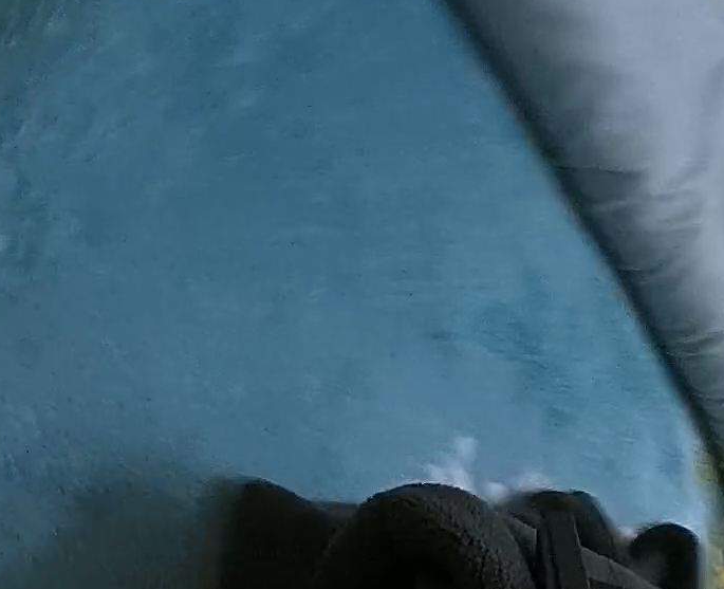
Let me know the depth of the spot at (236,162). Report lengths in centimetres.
Roughly 17.7 centimetres.
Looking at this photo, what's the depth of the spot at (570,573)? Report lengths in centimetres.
8.9 centimetres from the camera.
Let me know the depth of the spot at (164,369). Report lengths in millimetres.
Approximately 152 millimetres.
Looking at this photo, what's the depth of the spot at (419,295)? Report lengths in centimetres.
Looks like 23.2 centimetres.
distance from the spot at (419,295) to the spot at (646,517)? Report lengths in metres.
They're about 0.267 metres apart.
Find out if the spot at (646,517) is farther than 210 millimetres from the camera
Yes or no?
yes
